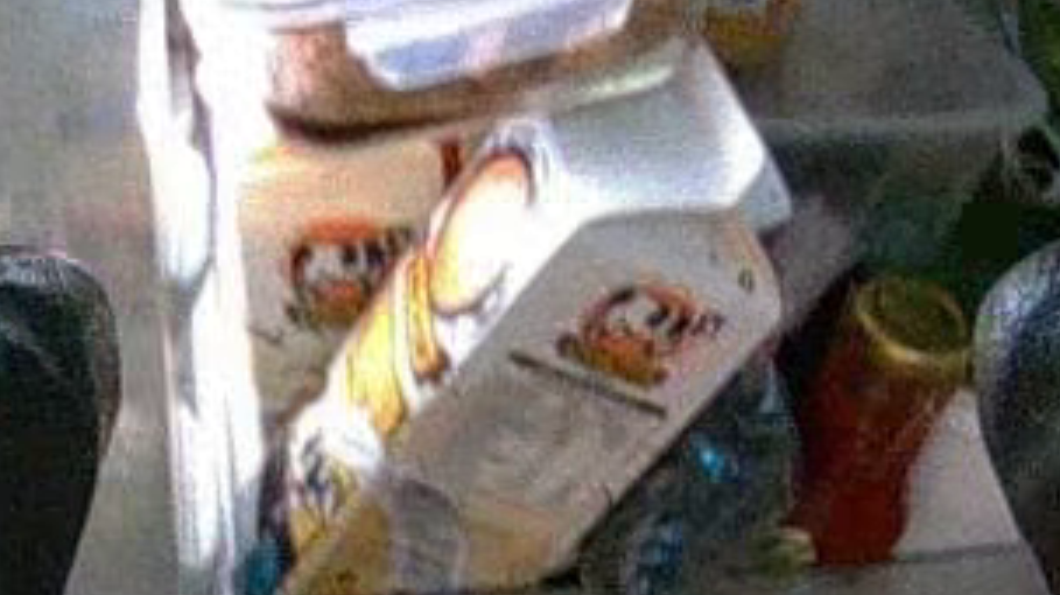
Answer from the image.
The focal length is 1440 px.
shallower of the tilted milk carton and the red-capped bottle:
the tilted milk carton
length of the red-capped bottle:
9.4cm
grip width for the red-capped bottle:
3.8cm
